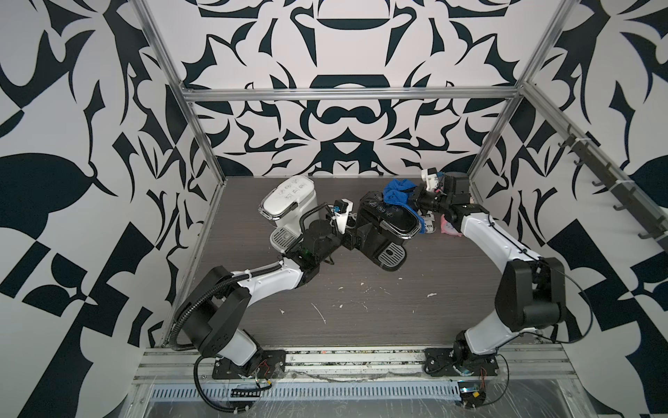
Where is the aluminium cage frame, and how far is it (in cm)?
(518, 92), 92.0 cm
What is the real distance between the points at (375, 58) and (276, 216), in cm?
60.6
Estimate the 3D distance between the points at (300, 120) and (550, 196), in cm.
89.0
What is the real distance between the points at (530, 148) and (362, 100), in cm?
60.3
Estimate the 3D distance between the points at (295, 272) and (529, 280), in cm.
45.3
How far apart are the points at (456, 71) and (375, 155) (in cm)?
43.3
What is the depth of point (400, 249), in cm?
96.6
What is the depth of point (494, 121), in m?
1.04
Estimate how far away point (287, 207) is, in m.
0.82
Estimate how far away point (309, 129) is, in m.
1.07
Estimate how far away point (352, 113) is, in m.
1.01
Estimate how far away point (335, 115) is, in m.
1.02
